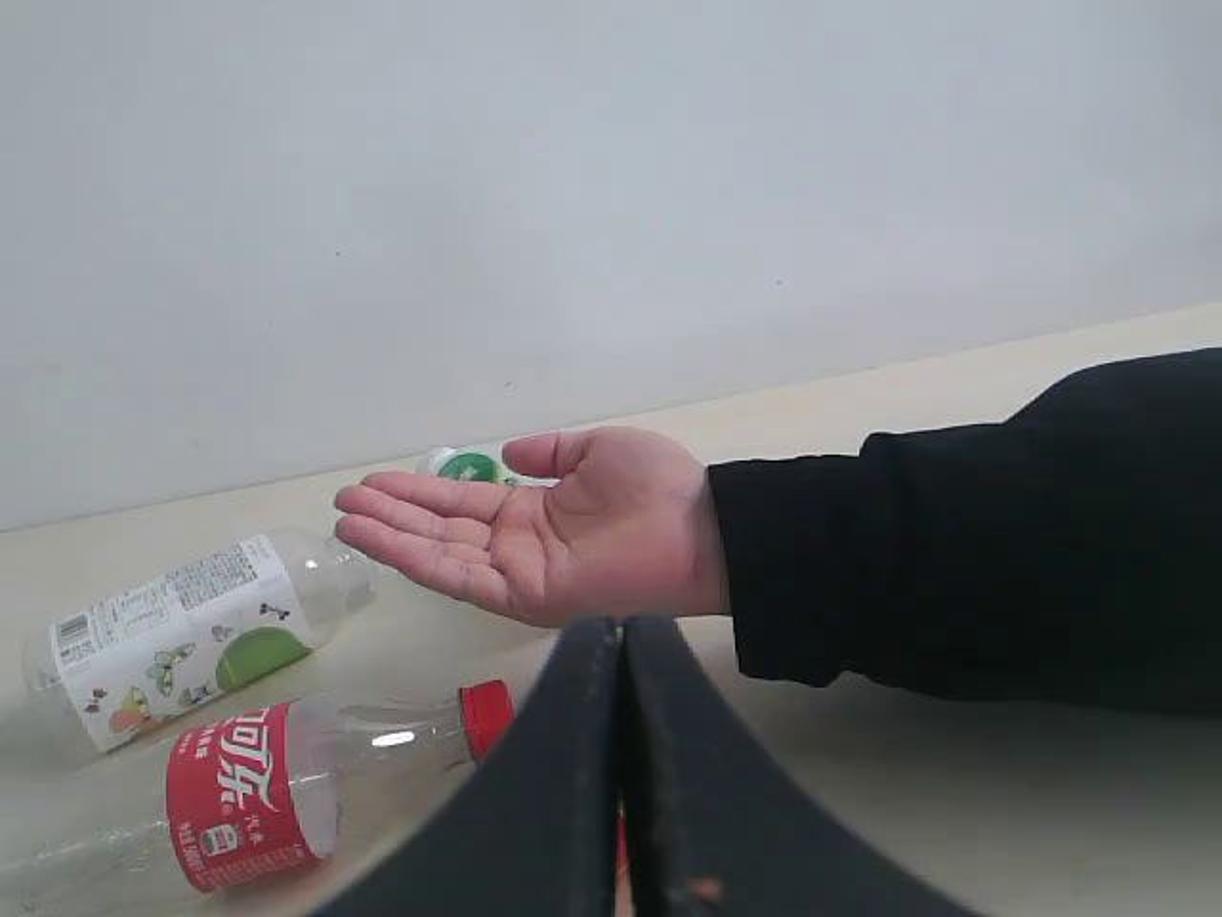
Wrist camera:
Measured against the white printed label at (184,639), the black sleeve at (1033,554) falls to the right in the image.
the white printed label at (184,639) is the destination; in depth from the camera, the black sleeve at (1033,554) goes farther
